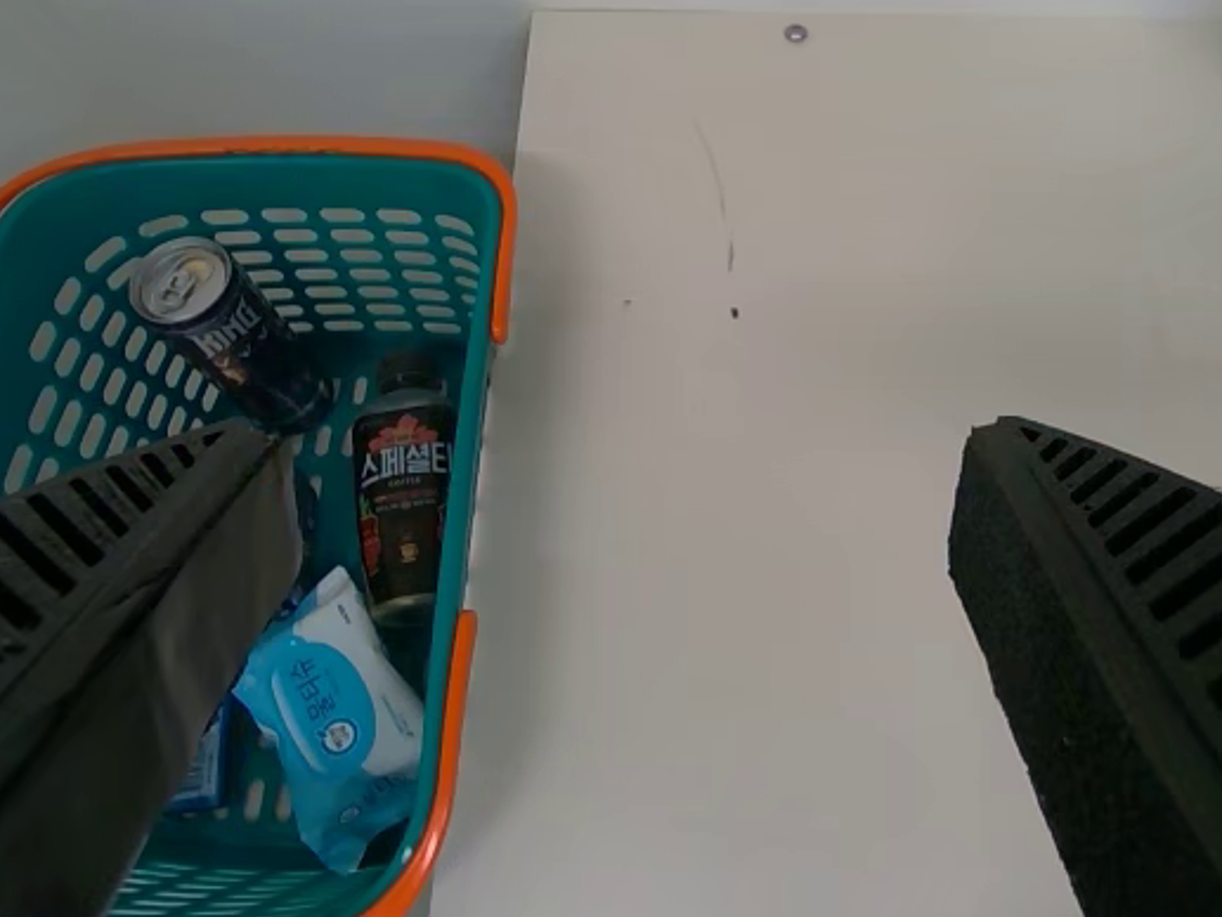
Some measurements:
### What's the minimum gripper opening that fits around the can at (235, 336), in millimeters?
I'd say 50 millimeters.

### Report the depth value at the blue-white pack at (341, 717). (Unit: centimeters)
I'd say 48.2 centimeters.

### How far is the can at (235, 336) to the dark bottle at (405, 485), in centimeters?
About 12.4 centimeters apart.

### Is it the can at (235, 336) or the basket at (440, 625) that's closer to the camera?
The basket is the nearer one.

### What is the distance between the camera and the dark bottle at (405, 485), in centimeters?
It's about 52.6 centimeters away.

